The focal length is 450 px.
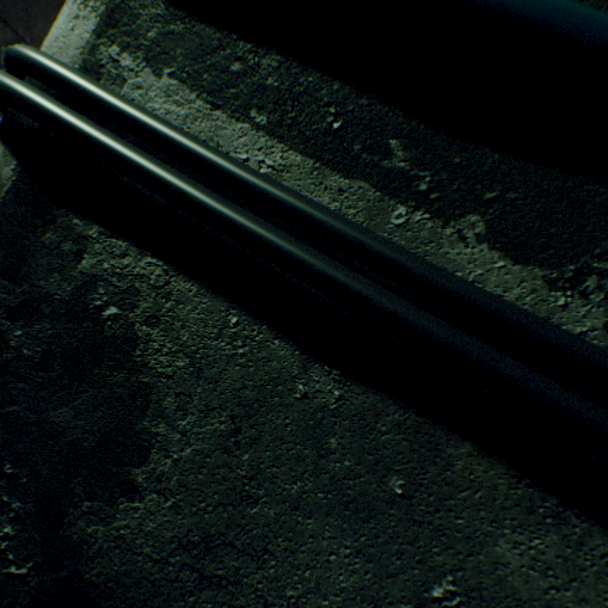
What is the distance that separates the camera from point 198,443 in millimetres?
971

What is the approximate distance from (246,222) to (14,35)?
6680 mm

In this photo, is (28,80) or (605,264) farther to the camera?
(28,80)

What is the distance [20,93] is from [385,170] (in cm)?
86

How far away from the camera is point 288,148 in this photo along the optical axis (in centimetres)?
105

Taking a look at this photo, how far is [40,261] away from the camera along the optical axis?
3.67ft

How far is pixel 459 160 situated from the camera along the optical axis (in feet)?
3.17

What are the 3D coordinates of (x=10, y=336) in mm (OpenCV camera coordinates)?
(-730, 84, 1096)

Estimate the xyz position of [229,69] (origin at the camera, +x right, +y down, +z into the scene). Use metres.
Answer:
(-0.18, -0.54, 1.10)

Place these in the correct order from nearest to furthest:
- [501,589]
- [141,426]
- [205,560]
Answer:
[501,589] → [205,560] → [141,426]

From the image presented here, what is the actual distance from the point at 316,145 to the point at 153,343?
58 centimetres

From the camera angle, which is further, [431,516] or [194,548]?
[194,548]

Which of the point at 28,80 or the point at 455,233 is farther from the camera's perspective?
the point at 28,80

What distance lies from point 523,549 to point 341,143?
884mm

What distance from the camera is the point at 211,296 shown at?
1.02 m

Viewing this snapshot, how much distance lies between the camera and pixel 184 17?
115 cm

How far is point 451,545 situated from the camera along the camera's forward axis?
81 centimetres

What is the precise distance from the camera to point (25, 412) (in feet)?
3.46

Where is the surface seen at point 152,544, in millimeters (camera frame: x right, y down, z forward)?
(-341, 539, 946)

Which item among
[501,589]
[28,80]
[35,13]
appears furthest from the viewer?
[35,13]

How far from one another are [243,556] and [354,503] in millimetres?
268

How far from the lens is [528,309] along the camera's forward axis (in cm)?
87

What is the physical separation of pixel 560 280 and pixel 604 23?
422 millimetres
